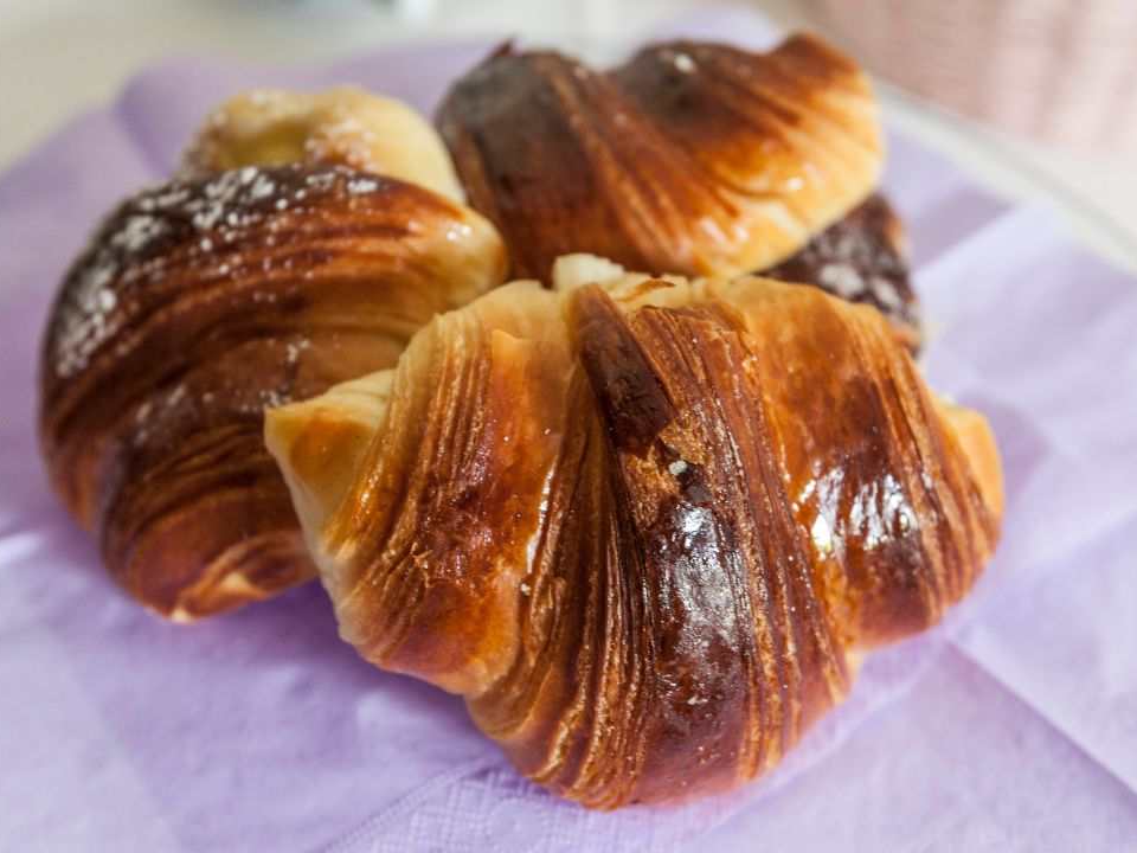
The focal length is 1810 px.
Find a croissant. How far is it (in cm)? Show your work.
Location: (642, 518)
Endpoints: (303, 524), (1000, 512)
Span in the image = √((1000 - 303)² + (524 - 512)²) = 697 px
Actual span ≈ 12.0 cm
Depth = focal length · actual span / span in the image = 1810 · 12.0 / 697 = 31.2 cm
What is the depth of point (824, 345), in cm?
32.2
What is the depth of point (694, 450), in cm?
30.3
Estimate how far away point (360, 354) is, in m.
0.342
